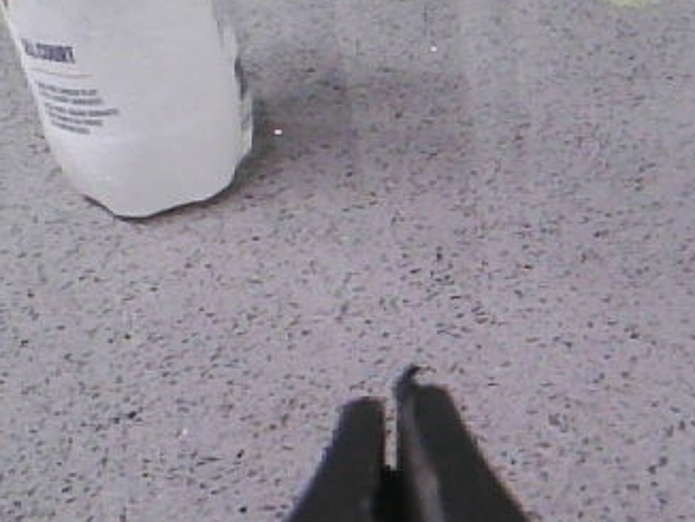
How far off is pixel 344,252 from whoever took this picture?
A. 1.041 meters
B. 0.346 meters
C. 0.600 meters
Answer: B.
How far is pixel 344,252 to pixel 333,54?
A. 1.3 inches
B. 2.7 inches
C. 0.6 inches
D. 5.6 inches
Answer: D.
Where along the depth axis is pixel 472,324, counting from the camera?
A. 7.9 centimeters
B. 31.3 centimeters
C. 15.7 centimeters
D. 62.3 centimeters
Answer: B.
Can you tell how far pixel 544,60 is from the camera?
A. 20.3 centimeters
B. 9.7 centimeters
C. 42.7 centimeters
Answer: C.
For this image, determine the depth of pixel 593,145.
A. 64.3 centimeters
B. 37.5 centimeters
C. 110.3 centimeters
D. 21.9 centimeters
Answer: B.
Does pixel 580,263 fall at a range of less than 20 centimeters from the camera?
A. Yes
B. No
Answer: B.
